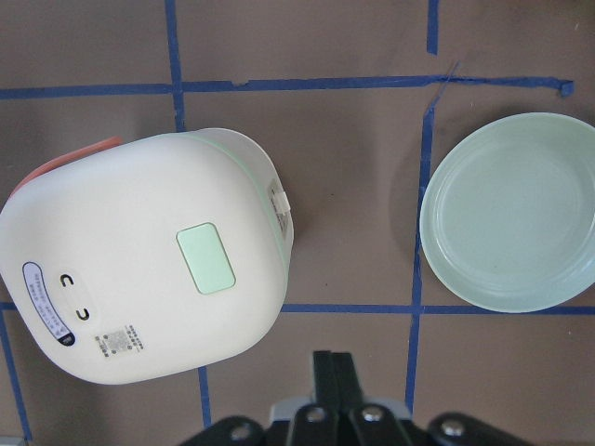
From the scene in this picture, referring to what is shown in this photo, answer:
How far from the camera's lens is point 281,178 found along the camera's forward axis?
0.441 meters

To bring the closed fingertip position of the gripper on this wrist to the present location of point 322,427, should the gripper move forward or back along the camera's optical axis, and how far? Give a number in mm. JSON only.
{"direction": "back", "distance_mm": 52}

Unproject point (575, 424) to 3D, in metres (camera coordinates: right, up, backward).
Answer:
(0.320, -0.240, -0.501)

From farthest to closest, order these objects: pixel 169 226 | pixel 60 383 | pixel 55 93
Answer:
pixel 60 383
pixel 55 93
pixel 169 226

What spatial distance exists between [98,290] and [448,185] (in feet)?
1.041

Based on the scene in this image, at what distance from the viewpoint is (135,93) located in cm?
42.6

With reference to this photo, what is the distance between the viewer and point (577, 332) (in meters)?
0.468

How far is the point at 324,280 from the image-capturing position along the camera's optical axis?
1.540ft

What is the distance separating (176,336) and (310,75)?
0.267 m

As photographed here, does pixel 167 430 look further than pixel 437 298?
Yes

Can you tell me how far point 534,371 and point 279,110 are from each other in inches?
15.90

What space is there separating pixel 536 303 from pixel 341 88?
29.6 centimetres

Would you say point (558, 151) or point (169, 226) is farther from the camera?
point (558, 151)

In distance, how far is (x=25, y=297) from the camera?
28.4 cm

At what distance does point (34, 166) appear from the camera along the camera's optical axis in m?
0.454

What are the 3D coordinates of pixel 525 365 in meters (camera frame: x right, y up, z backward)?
(0.251, -0.164, -0.483)

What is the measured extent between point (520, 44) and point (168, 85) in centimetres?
33.4

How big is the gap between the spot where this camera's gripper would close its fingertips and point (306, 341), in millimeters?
341

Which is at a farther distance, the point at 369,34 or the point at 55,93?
the point at 55,93

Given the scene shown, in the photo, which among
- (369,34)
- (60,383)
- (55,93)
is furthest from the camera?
(60,383)

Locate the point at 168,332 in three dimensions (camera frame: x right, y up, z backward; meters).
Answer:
(-0.089, -0.074, -0.284)

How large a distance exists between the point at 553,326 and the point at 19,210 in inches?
20.06

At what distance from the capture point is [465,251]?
440mm

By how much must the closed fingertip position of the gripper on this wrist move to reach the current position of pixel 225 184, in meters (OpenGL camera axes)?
(-0.059, 0.082, -0.107)

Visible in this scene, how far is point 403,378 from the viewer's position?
498 mm

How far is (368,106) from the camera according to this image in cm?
41.6

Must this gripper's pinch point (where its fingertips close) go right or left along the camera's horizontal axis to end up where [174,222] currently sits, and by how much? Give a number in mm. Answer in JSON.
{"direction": "left", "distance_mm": 90}
